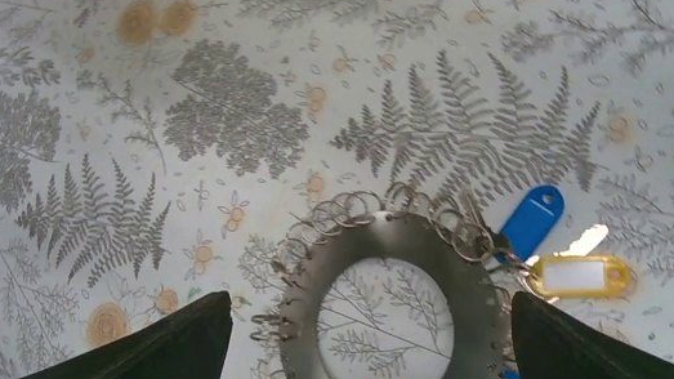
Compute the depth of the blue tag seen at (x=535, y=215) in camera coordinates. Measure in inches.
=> The blue tag seen at (x=535, y=215) sits about 10.7 in away.
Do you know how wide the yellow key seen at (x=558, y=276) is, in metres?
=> 0.022 m
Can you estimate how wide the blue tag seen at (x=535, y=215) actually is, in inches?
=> roughly 0.9 in
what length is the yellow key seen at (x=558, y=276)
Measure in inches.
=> 1.9 in end to end.
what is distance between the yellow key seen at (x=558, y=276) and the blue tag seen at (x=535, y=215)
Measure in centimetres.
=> Approximately 3.4 cm.
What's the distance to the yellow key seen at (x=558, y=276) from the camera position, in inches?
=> The yellow key seen at (x=558, y=276) sits about 10.6 in away.
